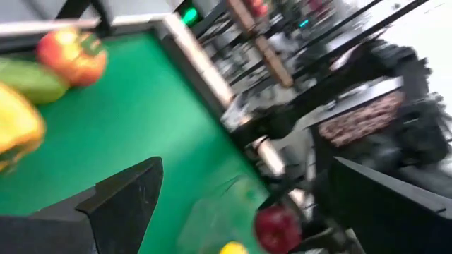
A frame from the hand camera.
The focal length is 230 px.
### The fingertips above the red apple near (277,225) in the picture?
Yes.

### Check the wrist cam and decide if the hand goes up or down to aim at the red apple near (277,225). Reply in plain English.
To be aimed dead at the red apple near (277,225), I should move in my camera view down.

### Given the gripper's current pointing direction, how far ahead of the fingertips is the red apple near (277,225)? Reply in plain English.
In the pointing direction, the distance still to close between the jaws and the red apple near (277,225) is 6.2 inches.

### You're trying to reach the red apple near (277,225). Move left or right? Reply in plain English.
The red apple near (277,225) is positioned to the gripper's right.

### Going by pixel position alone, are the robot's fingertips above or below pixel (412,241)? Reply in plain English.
The robot's fingertips appear above pixel (412,241) in the shot.

